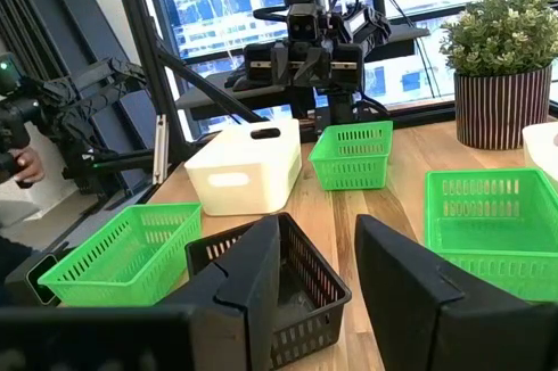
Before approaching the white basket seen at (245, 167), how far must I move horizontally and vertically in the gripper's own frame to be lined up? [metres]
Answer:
The alignment correction needed for the white basket seen at (245, 167) in the tool frame is 0.059 metres to the left and 0.108 metres down.
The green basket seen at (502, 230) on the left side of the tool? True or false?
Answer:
false
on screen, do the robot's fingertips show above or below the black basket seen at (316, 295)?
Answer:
In the shot, the robot's fingertips are above the black basket seen at (316, 295).
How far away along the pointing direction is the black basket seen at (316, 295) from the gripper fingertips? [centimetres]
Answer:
About 17.3 centimetres along the axis.
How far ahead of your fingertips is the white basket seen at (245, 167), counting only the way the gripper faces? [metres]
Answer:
0.342 metres more.
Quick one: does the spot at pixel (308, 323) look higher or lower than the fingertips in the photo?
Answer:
The spot at pixel (308, 323) is lower in the photo.
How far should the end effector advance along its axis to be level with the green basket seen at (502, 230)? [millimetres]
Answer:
Approx. 239 millimetres.
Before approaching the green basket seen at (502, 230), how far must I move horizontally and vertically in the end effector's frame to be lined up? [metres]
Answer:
The gripper should go 0.218 metres to the right and 0.139 metres down.
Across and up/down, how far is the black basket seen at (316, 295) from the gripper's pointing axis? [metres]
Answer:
The in-plane displacement from the gripper axis to the black basket seen at (316, 295) amounts to 0.019 metres to the right and 0.167 metres down.
